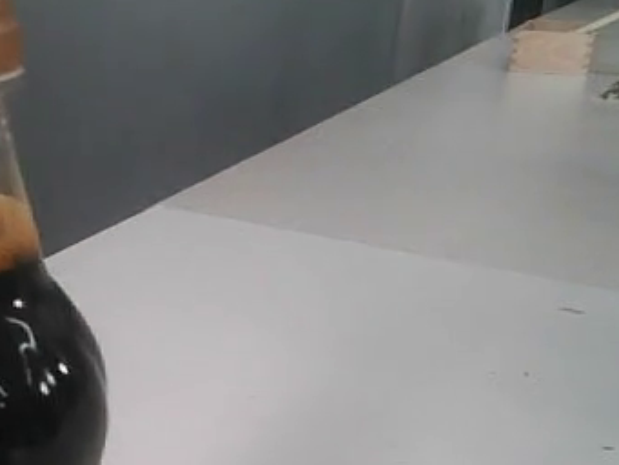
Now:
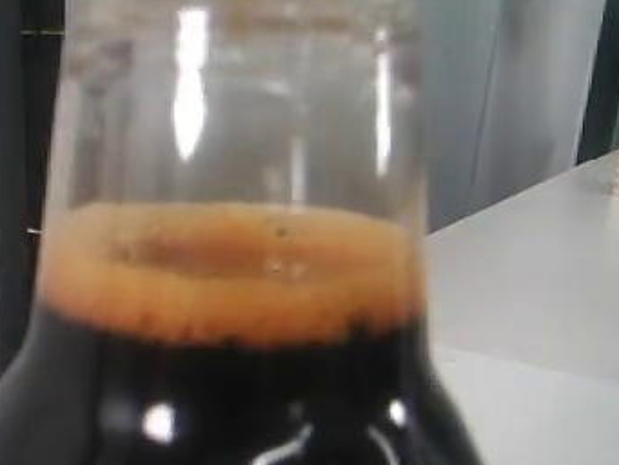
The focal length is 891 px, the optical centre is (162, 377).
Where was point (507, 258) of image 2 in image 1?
[388, 142]
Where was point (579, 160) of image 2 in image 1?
[507, 26]
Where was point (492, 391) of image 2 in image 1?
[332, 272]
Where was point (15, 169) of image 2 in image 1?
out of view
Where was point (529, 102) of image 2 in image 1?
out of view
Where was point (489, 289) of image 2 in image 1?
[362, 175]
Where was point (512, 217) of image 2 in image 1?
[408, 97]
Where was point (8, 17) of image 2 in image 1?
out of view
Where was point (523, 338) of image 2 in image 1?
[377, 221]
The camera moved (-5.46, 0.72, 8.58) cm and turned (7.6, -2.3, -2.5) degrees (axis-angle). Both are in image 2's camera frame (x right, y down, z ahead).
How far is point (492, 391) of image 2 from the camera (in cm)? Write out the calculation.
In image 1: (332, 272)
Lens distortion: small
With the camera's turn undone = (332, 272) rotated by (-7.6, 2.3, 2.5) degrees = (370, 399)
Disparity in x = 370 − 492 = -122 px
Pixels from centre = 370 − 162 = 208 px
Depth = (focal length × move right − pixels from centre × move ahead) ÷ disparity = (891 × (-5.46) − 208 × 8.58) ÷ (-122) = (-4864.86 − 1784.64) ÷ (-122) = -6649.5 ÷ (-122) = 54.5 cm
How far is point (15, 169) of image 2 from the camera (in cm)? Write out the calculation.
In image 1: out of view, so can't triangulate
Estimated depth ≈ 92.4 cm
